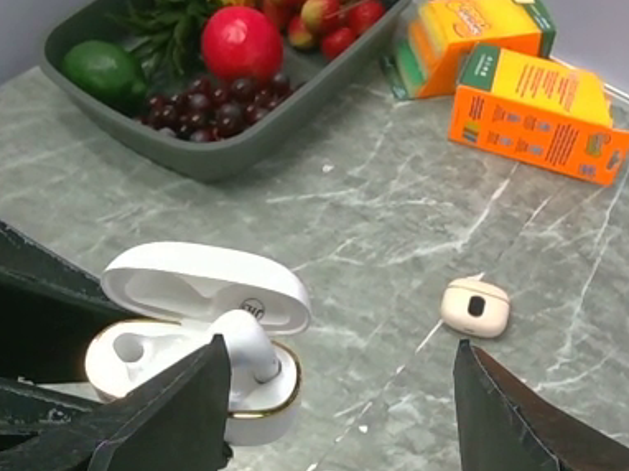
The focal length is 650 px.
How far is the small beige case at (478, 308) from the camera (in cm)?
50.7
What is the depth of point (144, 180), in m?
0.596
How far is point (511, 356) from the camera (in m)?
0.512
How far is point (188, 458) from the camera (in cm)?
11.8
